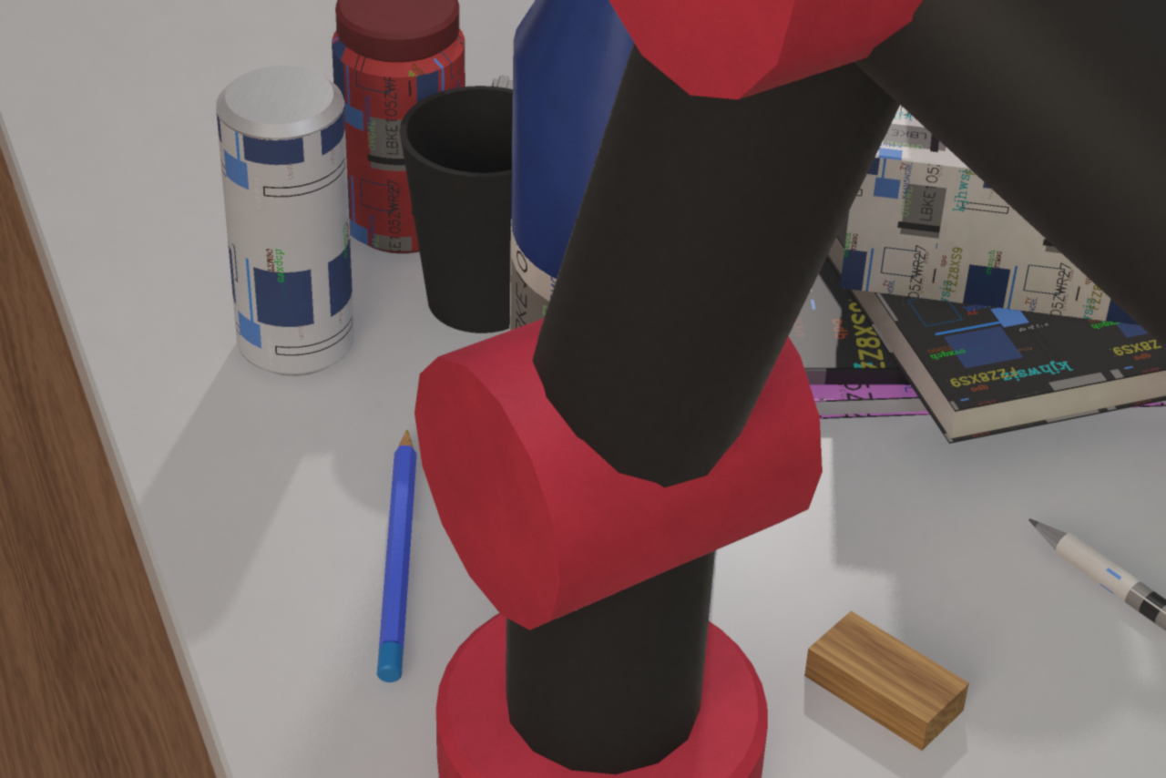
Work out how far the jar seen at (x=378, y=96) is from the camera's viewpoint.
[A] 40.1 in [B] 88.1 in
[A]
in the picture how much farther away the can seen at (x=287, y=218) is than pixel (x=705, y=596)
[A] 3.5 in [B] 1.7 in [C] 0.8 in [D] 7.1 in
[D]
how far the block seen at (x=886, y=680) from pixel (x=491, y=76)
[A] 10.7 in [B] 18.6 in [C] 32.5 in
[B]
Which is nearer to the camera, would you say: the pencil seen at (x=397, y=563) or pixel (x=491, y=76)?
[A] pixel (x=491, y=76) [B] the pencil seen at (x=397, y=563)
[B]
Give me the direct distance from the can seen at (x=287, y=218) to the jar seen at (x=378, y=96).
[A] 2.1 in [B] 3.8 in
[B]
